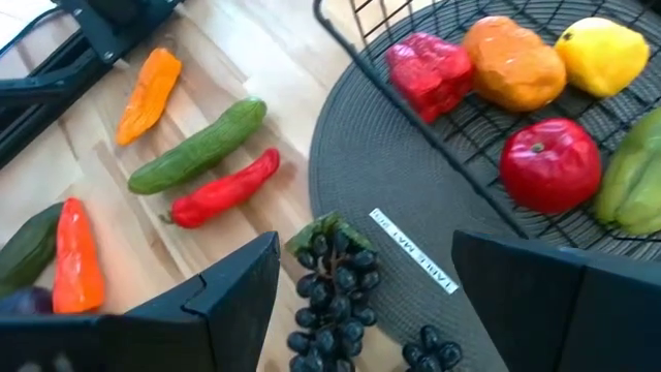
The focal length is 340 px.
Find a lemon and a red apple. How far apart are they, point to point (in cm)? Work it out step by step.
Lemon: pixel (601, 54), depth ≈ 25.3 cm
Red apple: pixel (549, 163), depth ≈ 23.0 cm
Offset across the image ≈ 10.1 cm
Depth offset = 25.3 - 23.0 = 2.3 cm
Total distance = √(offset across the image² + depth offset²) = √(10.1² + 2.3²) = 10.4 cm
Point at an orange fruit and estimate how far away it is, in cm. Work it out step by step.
Position in the image: (513, 62)
Edges: (462, 39), (560, 92)
Apparent span = √((560 - 462)² + (92 - 39)²) = 111 px
True span ≈ 9.1 cm
Distance from the camera = focal length · true span / apparent span = 340 · 9.1 / 111 = 27.9 cm
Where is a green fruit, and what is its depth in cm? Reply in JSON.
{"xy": [632, 176], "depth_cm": 22.2}
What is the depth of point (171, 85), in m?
0.406
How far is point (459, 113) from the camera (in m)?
0.320
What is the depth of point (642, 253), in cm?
25.6
